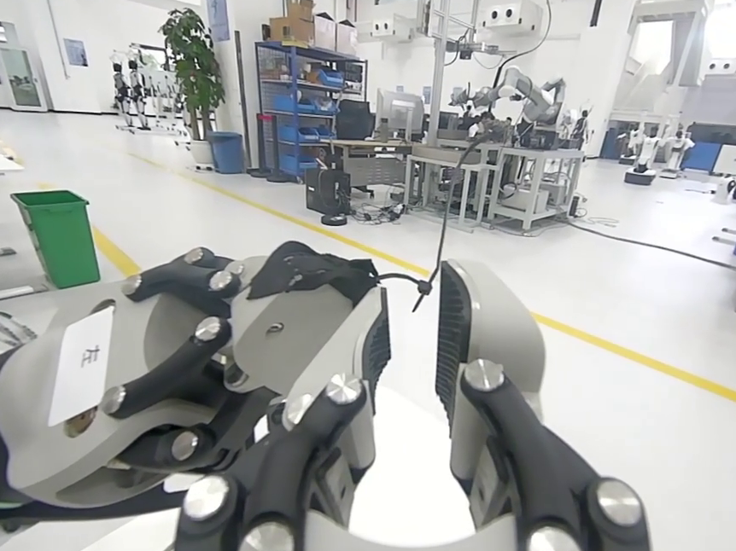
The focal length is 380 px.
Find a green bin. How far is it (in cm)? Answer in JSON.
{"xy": [55, 233], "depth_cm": 190.8}
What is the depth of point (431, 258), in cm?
302.0
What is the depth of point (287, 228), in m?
3.386
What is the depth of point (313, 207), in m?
3.979
